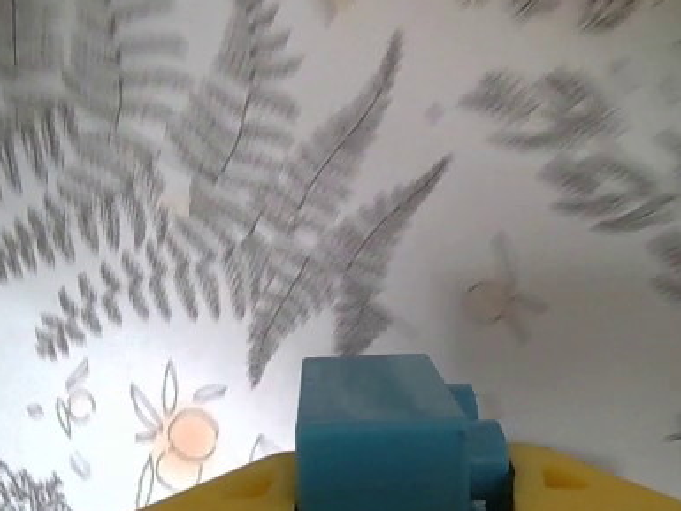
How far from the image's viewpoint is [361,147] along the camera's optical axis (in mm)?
144

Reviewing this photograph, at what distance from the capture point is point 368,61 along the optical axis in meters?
0.14

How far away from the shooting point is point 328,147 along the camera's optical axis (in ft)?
0.47

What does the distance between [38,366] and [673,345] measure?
0.13m

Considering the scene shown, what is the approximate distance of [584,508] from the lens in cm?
7.2

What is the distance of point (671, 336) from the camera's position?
0.453ft

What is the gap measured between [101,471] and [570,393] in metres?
0.10

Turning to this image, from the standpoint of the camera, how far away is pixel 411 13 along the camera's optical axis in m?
0.14

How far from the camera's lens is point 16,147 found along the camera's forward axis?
0.15 m

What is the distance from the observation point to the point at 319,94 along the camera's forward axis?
0.14 m

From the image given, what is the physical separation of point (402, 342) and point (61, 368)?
0.07m

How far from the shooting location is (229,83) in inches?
5.78

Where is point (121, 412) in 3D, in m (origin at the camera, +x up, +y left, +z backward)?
(-0.033, 0.046, -0.150)

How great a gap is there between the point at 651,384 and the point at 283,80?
0.10 m

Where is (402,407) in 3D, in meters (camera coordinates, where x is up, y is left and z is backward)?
(-0.017, -0.007, -0.080)

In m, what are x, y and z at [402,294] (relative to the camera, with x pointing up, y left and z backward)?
(-0.008, -0.013, -0.144)

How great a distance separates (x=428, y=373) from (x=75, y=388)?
8.8cm

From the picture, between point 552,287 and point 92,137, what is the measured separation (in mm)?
102
